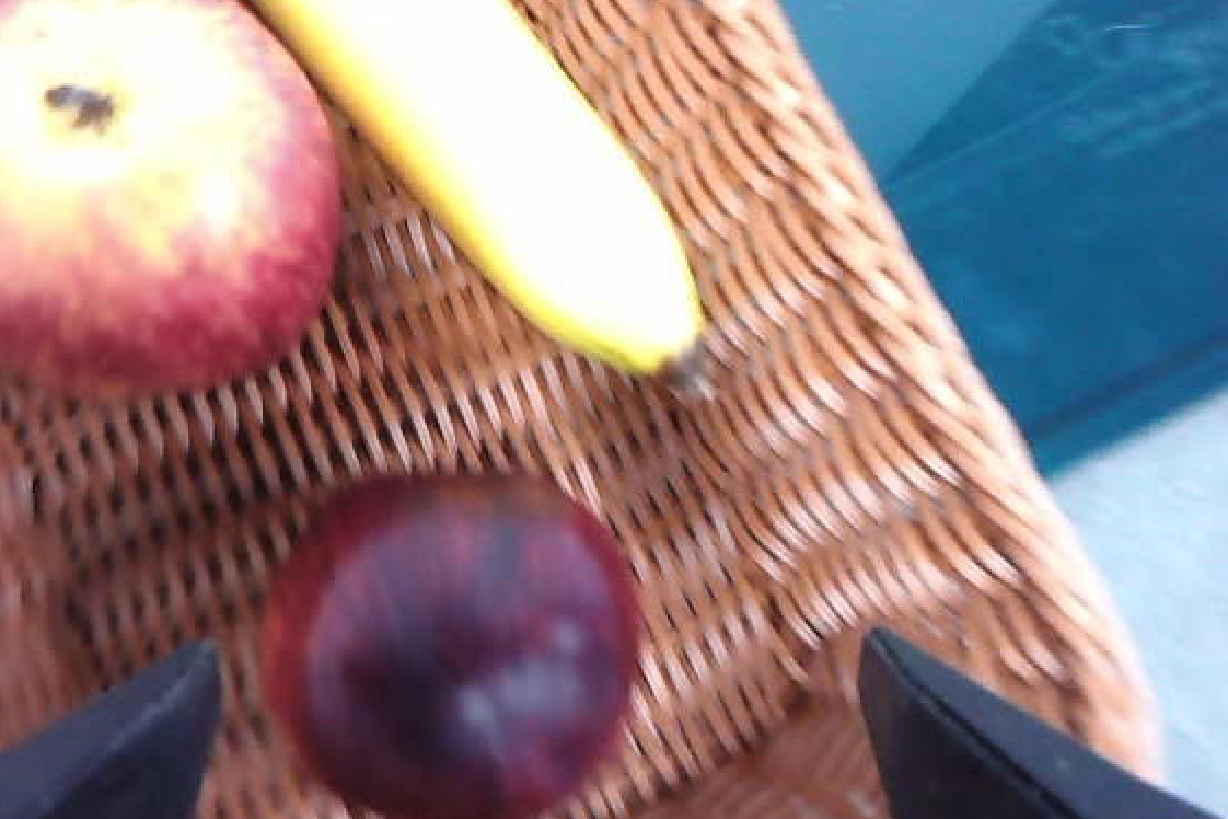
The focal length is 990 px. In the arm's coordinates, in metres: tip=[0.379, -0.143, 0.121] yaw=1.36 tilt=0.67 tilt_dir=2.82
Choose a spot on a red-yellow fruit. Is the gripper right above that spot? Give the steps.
Red-yellow fruit: at (114, 169)
Spot straight below the gripper: (538, 674)
Offset right in the picture: about -0.064 m
Offset up in the picture: about 0.071 m
Picture right, in the arm's axes = (cos(yaw), sin(yaw)) = (cos(1.36), sin(1.36)) = (0.209, 0.978)
Picture up, in the arm's axes = (-sin(yaw), cos(yaw)) = (-0.978, 0.209)
Move = offset right * picture right + offset up * picture up = -0.064 * (0.209, 0.978) + 0.071 * (-0.978, 0.209) = (-0.083, -0.048) m
New position = tip + move = (0.379, -0.143) + (-0.083, -0.048) = (0.296, -0.191) m
Length of the move = sqrt((-0.083)^2 + (-0.048)^2) = 0.096 m
Lined up (within 0.02 m)? 0.096 >= 0.02, so no
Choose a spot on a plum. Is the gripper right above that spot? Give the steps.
Plum: at (452, 644)
Spot straight below the gripper: (538, 674)
Offset right in the picture: about -0.013 m
Offset up in the picture: about 0.004 m
Picture right, in the arm's axes = (cos(yaw), sin(yaw)) = (cos(1.36), sin(1.36)) = (0.209, 0.978)
Picture up, in the arm's axes = (-sin(yaw), cos(yaw)) = (-0.978, 0.209)
Move = offset right * picture right + offset up * picture up = -0.013 * (0.209, 0.978) + 0.004 * (-0.978, 0.209) = (-0.007, -0.012) m
New position = tip + move = (0.379, -0.143) + (-0.007, -0.012) = (0.372, -0.155) m
Length of the move = sqrt((-0.007)^2 + (-0.012)^2) = 0.014 m
Lined up (within 0.02 m)? 0.014 < 0.02, so yes
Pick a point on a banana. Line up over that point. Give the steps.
Banana: at (465, 117)
Spot straight below the gripper: (538, 674)
Offset right in the picture: about -0.013 m
Offset up in the picture: about 0.103 m
Picture right, in the arm's axes = (cos(yaw), sin(yaw)) = (cos(1.36), sin(1.36)) = (0.209, 0.978)
Picture up, in the arm's axes = (-sin(yaw), cos(yaw)) = (-0.978, 0.209)
Move = offset right * picture right + offset up * picture up = -0.013 * (0.209, 0.978) + 0.103 * (-0.978, 0.209) = (-0.103, 0.009) m
New position = tip + move = (0.379, -0.143) + (-0.103, 0.009) = (0.276, -0.134) m
Length of the move = sqrt((-0.103)^2 + 0.009^2) = 0.103 m
Lined up already (within 0.02 m)? 0.103 >= 0.02, so no
